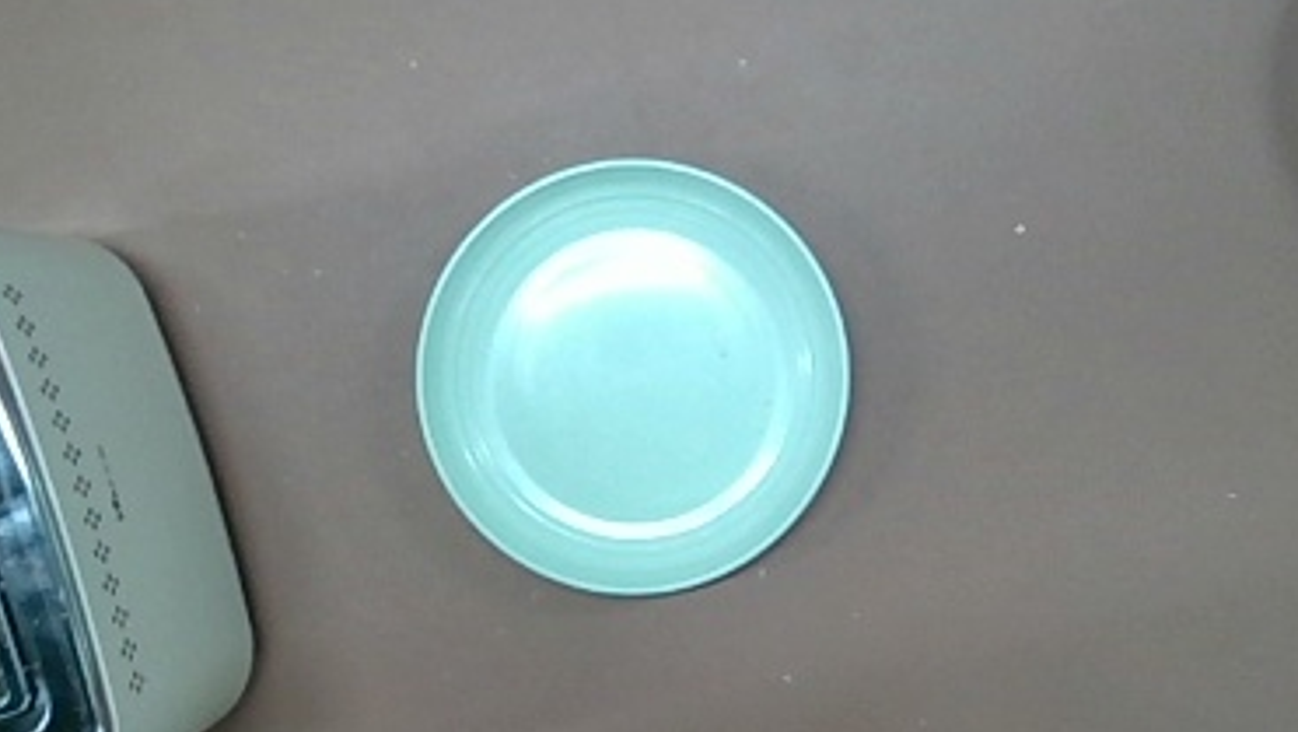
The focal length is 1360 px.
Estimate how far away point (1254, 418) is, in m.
0.612
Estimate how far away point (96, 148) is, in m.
0.669
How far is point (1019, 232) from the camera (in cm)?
61.9
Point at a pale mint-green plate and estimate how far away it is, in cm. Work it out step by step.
Pixel: (631, 341)
Edges: (633, 162), (633, 593)
Span in the image = 593 - 162 = 431 px
Actual span ≈ 19.9 cm
Depth = focal length * actual span / span in the image = 1360 * 19.9 / 431 = 62.8 cm
